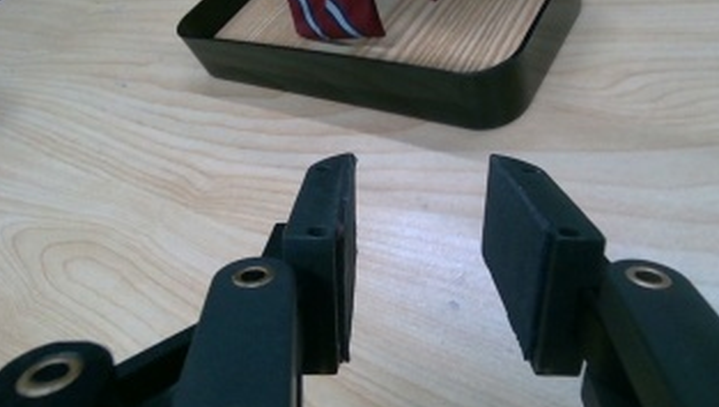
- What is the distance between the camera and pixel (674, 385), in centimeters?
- 5 cm.
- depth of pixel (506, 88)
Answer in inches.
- 7 in.
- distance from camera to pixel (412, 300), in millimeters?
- 165 mm.
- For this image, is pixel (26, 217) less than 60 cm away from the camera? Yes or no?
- Yes.
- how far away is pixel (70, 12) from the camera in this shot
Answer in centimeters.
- 44 cm.
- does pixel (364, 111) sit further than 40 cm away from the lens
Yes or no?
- No.
